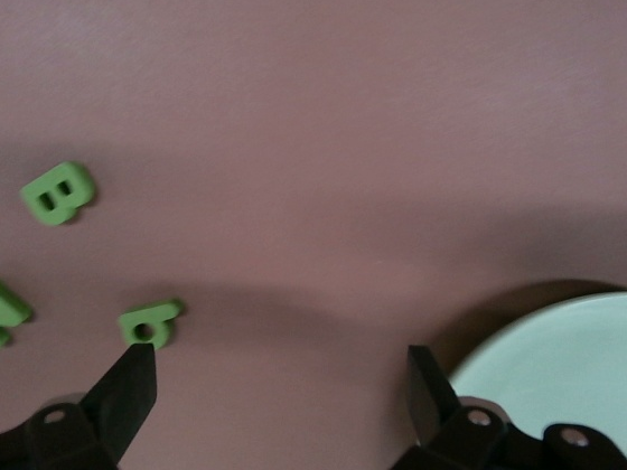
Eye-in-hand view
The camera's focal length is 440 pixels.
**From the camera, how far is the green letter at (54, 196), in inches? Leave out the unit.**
8.5

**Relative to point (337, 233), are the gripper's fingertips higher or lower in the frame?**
lower

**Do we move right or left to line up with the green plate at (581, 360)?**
right

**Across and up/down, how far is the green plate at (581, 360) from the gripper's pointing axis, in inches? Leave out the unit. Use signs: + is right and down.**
6.2, 1.0

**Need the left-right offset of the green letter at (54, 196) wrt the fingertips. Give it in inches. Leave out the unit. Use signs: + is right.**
-4.6

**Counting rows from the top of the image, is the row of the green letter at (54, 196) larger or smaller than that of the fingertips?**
smaller

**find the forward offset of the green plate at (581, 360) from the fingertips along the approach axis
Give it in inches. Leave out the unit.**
2.5

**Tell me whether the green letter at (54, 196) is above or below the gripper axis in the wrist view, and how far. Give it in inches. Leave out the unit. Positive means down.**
-2.5

